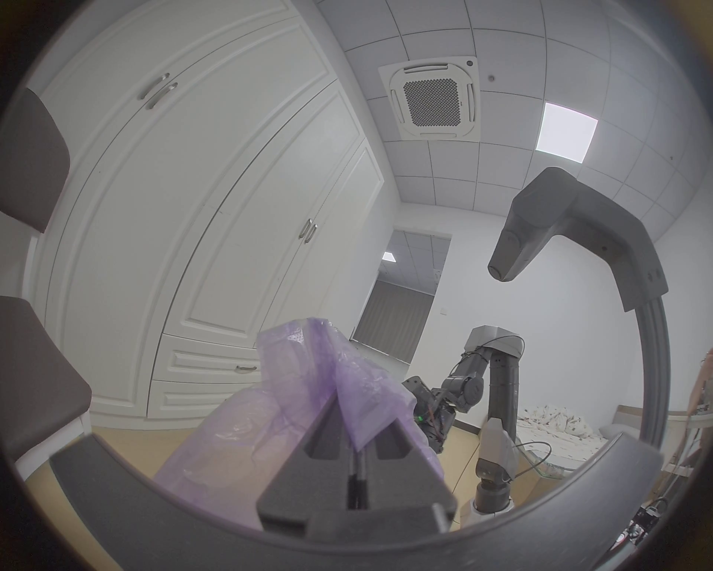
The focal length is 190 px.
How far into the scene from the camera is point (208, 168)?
443mm

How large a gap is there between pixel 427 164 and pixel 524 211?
2742 millimetres

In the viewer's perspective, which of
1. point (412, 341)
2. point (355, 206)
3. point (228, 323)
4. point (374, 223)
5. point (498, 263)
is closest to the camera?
point (498, 263)

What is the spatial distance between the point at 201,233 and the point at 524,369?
2931mm

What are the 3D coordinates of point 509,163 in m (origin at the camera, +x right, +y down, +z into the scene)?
(1.718, -1.376, 1.554)

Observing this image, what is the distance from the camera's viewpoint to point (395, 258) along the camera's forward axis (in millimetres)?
5574

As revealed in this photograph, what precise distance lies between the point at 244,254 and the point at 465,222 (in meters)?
2.946

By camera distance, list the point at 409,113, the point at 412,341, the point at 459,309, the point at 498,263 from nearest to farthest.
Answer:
1. the point at 498,263
2. the point at 409,113
3. the point at 459,309
4. the point at 412,341

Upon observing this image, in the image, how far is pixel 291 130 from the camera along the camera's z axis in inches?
24.63

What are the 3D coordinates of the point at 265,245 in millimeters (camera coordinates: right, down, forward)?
(-365, -162, 718)

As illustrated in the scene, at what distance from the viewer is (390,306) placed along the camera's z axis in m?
6.061

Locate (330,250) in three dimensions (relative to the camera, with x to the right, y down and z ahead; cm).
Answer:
(-14.7, -19.9, 107.2)

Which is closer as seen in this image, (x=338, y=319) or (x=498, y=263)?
(x=498, y=263)

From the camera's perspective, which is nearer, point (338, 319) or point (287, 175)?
point (287, 175)

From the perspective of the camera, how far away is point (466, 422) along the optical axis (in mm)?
1793

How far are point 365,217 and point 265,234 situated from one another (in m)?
0.750

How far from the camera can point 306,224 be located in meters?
0.868

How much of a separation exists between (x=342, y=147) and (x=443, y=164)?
1863mm

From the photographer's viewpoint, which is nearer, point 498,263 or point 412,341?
point 498,263

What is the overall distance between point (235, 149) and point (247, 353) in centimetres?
80.3

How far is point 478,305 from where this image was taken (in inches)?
85.65

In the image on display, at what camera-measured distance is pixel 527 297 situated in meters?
1.906

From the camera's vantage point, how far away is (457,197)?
2.516 meters
